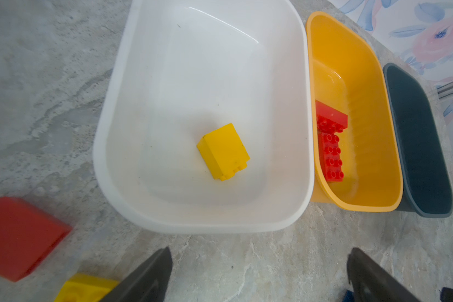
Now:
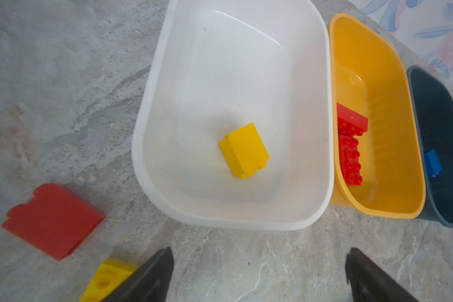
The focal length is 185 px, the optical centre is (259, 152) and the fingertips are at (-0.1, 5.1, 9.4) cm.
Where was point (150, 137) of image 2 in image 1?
[115, 142]
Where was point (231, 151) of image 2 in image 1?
[209, 152]
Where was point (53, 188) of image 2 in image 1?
[7, 202]
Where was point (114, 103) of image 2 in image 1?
[78, 105]
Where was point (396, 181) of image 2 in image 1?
[375, 176]
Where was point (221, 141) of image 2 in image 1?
[199, 143]
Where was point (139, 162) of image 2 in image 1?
[102, 169]
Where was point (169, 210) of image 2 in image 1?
[141, 219]
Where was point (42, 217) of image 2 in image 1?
out of view
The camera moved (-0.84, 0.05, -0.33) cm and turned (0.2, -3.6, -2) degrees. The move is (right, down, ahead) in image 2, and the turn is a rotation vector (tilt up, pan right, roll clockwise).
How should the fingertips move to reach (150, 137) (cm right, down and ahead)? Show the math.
Same point in image 1: (115, 142)
Lens distortion: small
With the camera's turn undone = (115, 142) rotated by (-0.2, 3.6, 2) degrees = (133, 138)
Shift in x = 133 − 150 = -17 px
Pixels from centre = 133 − 259 = -126 px
Depth = (focal length × move right − pixels from centre × move ahead) ÷ shift = (185 × (-0.84) − (-126) × (-0.33)) ÷ (-17) = (-155.4 − 41.58) ÷ (-17) = -196.98 ÷ (-17) = 11.6 cm
Right of the camera = (x − centre x) × depth ÷ focal length = (150 − 259) × 11.6 ÷ 185 = -6.8 cm
Down from the camera = (y − centre y) × depth ÷ focal length = (137 − 152) × 11.6 ÷ 185 = -0.9 cm
From the fingertips = (right, down, depth) − fingertips = (-6.8, -0.9, 11.6) − (-0.1, 5.1, 9.4) = (-6.7, -6.0, 2.2) cm
Would closing now pinch that exact spot? no
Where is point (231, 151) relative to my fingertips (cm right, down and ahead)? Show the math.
Same point in image 1: (209, 152)
Lens distortion: small
With the camera's turn undone = (209, 152) rotated by (-0.2, 3.6, 2) degrees = (221, 151)
Shift in x = 221 − 231 = -10 px
Pixels from centre = 221 − 259 = -38 px
Depth = (focal length × move right − pixels from centre × move ahead) ÷ shift = (185 × (-0.84) − (-38) × (-0.33)) ÷ (-10) = (-155.4 − 12.54) ÷ (-10) = -167.94 ÷ (-10) = 16.8 cm
Right of the camera = (x − centre x) × depth ÷ focal length = (231 − 259) × 16.8 ÷ 185 = -2.5 cm
Down from the camera = (y − centre y) × depth ÷ focal length = (151 − 152) × 16.8 ÷ 185 = -0.1 cm
From the fingertips = (right, down, depth) − fingertips = (-2.5, -0.1, 16.8) − (-0.1, 5.1, 9.4) = (-2.4, -5.2, 7.4) cm
Would closing now pinch that exact spot? no
